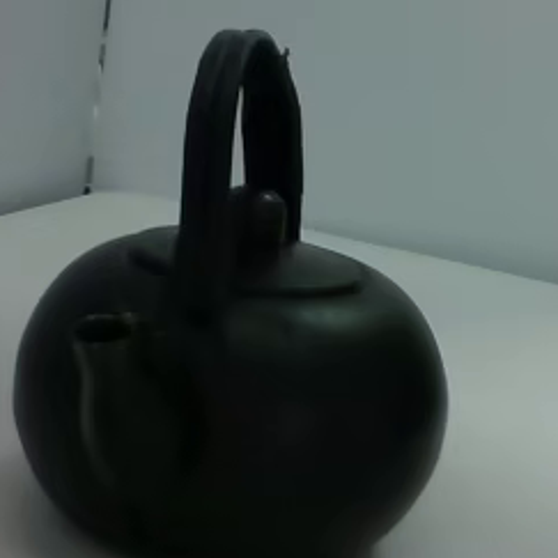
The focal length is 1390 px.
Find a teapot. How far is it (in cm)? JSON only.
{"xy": [228, 400], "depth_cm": 37.6}
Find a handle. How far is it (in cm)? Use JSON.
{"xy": [244, 60], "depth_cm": 40.0}
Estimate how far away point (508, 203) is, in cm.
84.5
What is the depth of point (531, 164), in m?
0.84
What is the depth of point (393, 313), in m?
0.42
